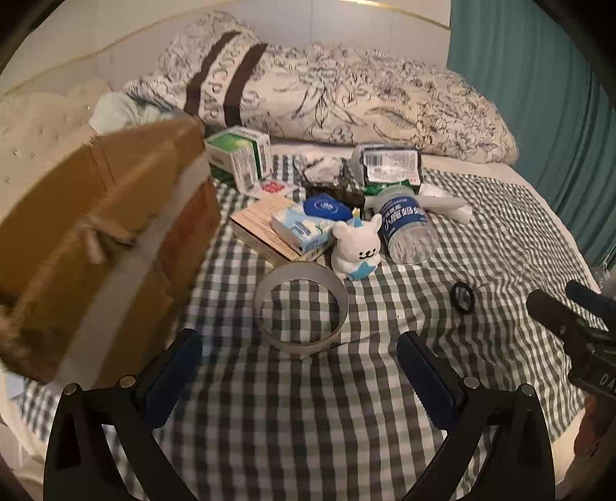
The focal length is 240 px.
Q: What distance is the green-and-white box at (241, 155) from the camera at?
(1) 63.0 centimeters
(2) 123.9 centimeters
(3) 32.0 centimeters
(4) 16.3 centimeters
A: 3
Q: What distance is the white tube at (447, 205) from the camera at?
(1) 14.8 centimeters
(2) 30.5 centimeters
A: 2
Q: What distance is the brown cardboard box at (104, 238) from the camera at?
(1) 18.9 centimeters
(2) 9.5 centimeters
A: 2
